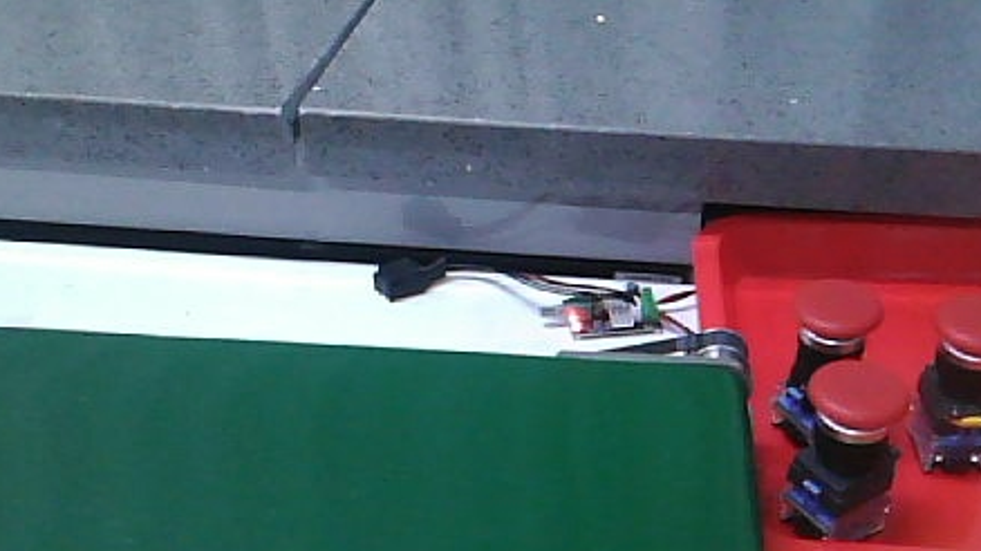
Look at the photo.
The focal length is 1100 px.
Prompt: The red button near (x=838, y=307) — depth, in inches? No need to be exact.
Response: 18 inches

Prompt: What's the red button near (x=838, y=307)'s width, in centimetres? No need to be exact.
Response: 3 centimetres

